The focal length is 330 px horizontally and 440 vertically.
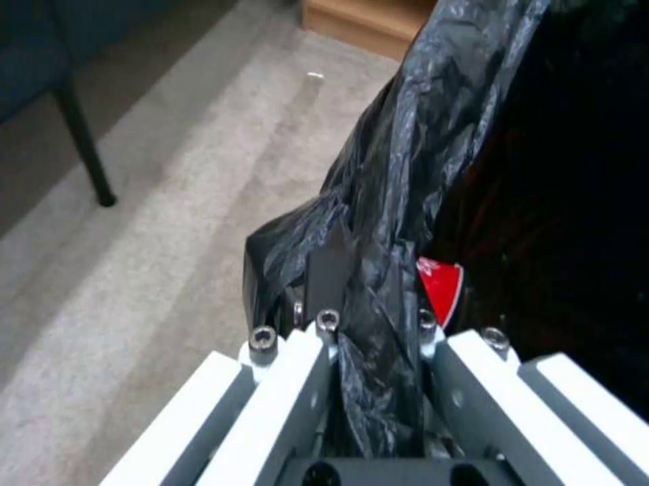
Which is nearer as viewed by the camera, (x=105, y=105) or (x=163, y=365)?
(x=163, y=365)

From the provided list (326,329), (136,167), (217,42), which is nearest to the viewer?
(326,329)

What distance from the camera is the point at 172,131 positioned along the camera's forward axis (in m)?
0.693

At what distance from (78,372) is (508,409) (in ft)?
1.706

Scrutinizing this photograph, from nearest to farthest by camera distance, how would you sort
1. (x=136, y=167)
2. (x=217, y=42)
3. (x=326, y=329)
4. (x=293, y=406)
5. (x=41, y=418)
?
(x=293, y=406) < (x=326, y=329) < (x=41, y=418) < (x=136, y=167) < (x=217, y=42)

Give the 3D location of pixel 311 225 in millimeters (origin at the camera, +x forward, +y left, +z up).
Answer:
(139, 5, 5)

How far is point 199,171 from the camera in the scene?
0.645m

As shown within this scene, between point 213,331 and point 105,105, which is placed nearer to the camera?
point 213,331

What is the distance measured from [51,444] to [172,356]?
0.471 ft

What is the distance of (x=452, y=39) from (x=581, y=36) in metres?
0.084

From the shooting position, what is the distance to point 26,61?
38.0cm

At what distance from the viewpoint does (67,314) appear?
0.465m

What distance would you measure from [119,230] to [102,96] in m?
0.317

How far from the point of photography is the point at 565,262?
206mm

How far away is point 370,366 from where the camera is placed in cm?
9.0

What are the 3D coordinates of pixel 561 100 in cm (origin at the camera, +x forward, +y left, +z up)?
(17.5, -12.6, 5.6)

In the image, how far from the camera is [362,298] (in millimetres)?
97

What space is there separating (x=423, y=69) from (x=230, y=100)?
0.739 m

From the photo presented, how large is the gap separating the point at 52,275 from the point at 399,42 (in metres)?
0.920

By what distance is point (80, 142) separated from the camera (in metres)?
0.505

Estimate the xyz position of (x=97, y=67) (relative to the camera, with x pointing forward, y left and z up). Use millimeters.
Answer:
(773, 536, 310)

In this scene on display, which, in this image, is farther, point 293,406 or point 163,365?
point 163,365

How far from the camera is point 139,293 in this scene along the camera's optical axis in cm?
49.6
